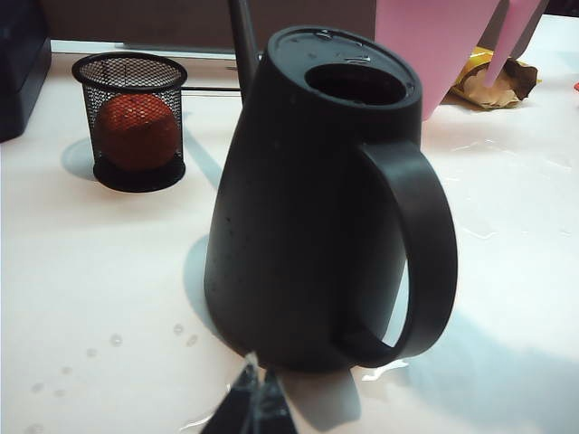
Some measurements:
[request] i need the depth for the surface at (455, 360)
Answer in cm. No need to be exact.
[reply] Approx. 28 cm.
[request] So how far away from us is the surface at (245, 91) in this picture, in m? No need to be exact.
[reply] Approx. 0.33 m.
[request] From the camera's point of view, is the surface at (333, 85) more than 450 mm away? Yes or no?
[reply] No.
